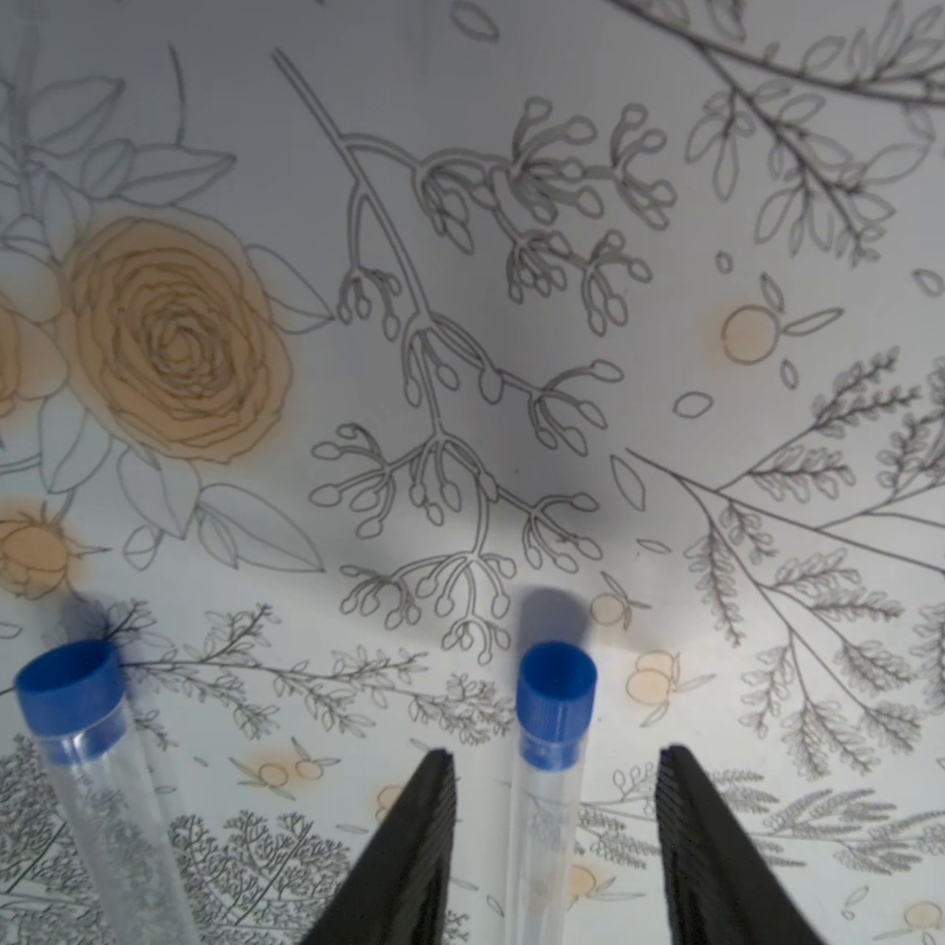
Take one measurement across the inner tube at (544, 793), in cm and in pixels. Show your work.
Actual span ≈ 1.5 cm
Edges: (513, 791), (578, 796)
Span in pixels = √((578 − 513)² + (796 − 791)²) = 65 px
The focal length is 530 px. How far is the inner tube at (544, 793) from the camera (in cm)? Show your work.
Distance = focal length × actual span ÷ span in pixels = 530 × 1.5 ÷ 65 = 12.2 cm
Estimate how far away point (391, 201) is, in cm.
8.2
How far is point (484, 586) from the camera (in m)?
0.105
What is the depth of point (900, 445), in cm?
9.3
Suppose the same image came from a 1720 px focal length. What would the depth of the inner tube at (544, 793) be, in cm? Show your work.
Distance = focal length × actual span ÷ span in pixels = 1720 × 1.5 ÷ 65 = 39.7 cm
